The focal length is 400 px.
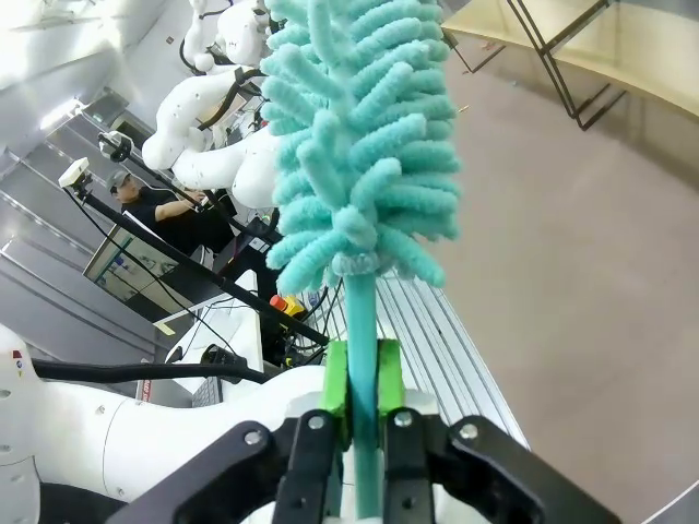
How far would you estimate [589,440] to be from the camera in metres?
0.372

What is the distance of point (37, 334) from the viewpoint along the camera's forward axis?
91.03 inches

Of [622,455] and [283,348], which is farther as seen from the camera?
[283,348]

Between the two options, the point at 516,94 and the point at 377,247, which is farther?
the point at 516,94

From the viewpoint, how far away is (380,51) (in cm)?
10.6

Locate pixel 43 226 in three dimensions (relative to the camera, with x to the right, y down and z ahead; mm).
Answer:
(-2834, -406, 2859)

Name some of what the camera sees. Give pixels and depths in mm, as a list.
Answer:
- teal duster handle (360, 361): 126 mm

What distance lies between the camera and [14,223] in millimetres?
2563

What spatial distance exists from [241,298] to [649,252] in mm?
666

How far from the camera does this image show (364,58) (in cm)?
10.6

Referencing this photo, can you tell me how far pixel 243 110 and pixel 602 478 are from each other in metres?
3.167

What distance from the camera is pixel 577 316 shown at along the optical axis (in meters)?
0.461

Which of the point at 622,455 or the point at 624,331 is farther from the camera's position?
the point at 624,331

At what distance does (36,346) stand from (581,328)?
322.4 cm

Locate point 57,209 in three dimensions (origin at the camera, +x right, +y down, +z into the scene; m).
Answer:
(-2.842, -0.597, 3.069)

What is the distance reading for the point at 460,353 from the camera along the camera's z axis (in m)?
0.583

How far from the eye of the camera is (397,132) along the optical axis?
10.4 cm

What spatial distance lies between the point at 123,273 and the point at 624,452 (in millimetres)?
1297
